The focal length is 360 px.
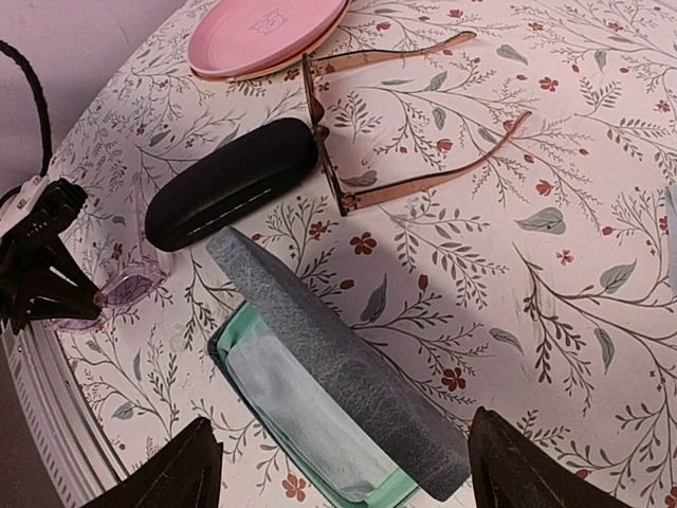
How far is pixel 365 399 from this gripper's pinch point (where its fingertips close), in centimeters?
3.4

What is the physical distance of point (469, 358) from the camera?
195 millimetres

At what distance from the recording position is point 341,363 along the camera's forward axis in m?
0.134

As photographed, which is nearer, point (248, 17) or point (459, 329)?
point (459, 329)

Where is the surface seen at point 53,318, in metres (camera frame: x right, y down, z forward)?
(-0.243, 0.056, 0.235)

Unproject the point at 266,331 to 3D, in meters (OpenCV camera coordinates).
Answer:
(-0.048, 0.052, 0.229)

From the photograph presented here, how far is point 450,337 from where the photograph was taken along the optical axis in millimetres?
203

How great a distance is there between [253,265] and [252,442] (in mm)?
137

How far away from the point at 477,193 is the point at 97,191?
1.372 feet

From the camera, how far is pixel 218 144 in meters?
0.320

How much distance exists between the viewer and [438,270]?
0.219 metres

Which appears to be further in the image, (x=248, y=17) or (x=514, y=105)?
(x=248, y=17)

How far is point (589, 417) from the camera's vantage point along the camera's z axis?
15.9 cm

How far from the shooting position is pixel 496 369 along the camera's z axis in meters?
0.188

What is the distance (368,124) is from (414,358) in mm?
179

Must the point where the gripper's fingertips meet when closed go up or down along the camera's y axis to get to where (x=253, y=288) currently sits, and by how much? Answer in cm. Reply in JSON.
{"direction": "up", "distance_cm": 3.6}

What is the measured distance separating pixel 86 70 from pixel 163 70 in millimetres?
247

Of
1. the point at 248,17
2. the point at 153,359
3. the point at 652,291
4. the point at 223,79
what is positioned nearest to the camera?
the point at 652,291

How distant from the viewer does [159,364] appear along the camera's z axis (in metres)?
0.259

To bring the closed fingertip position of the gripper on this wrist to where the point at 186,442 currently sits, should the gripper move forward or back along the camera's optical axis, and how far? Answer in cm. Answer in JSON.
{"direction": "back", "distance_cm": 1.7}

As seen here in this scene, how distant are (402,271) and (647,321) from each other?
0.166 m

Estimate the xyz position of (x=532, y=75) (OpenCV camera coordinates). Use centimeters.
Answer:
(15.8, -14.5, 24.3)

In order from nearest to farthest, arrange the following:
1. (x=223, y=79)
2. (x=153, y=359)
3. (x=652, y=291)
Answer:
(x=652, y=291) < (x=153, y=359) < (x=223, y=79)

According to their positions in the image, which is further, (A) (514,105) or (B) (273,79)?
(B) (273,79)

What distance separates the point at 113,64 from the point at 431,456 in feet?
2.493

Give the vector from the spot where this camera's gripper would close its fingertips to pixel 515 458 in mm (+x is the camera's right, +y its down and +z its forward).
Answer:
(40, -4, -26)

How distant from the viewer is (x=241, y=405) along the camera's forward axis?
22.7cm
